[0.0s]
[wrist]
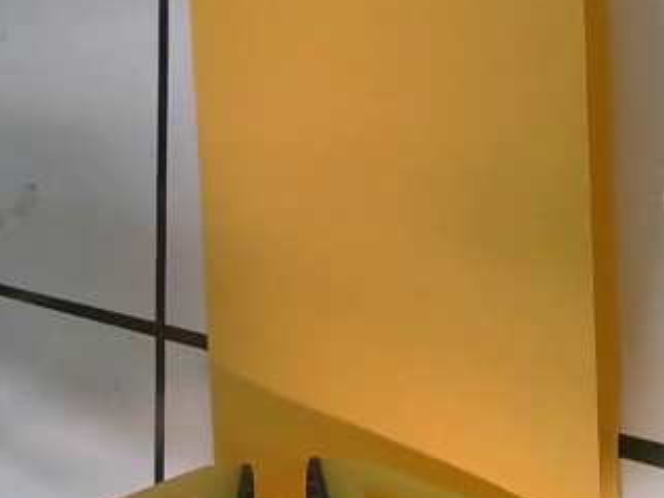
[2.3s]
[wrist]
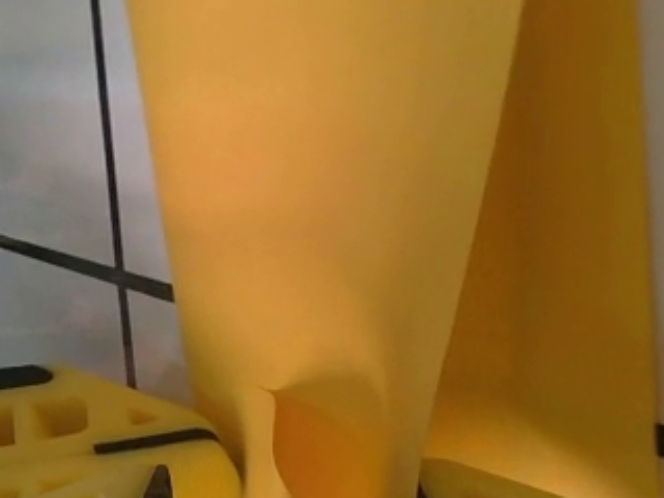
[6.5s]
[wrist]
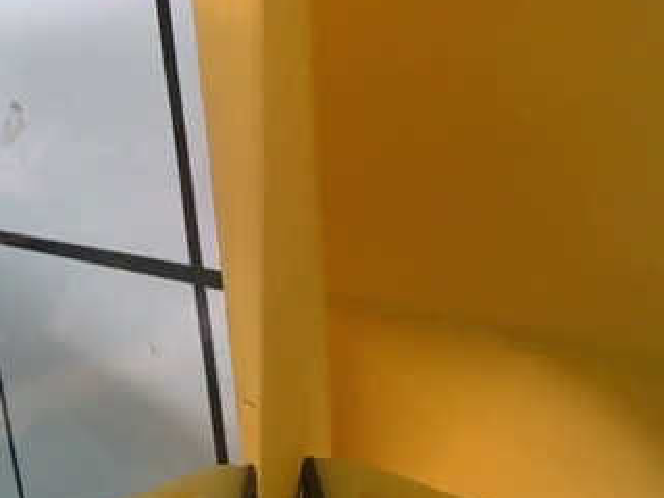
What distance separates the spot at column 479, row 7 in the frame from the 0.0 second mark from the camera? about 14.5 cm
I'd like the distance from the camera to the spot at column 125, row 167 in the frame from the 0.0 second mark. about 21.5 cm
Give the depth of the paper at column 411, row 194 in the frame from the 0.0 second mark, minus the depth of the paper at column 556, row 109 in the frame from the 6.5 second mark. 5.8 cm
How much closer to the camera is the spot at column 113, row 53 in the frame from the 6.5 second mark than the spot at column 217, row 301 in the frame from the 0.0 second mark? 3.8 cm
